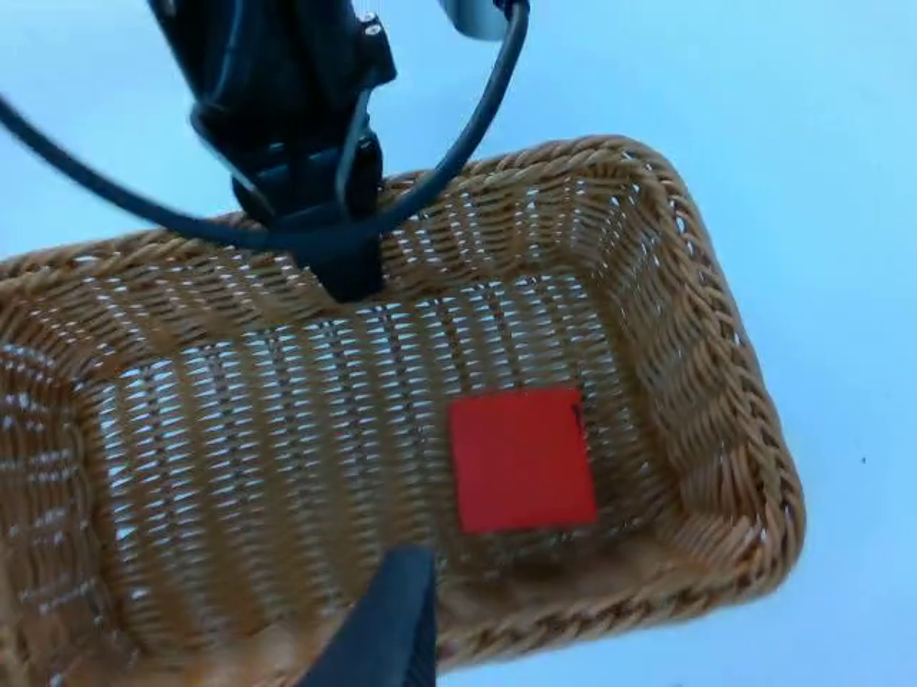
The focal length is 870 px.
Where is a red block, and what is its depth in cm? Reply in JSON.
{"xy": [523, 475], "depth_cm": 41.6}
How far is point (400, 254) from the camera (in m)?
0.458
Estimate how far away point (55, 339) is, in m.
0.436
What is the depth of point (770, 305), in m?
0.529
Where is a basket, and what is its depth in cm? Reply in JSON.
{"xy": [224, 437], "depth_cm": 47.3}
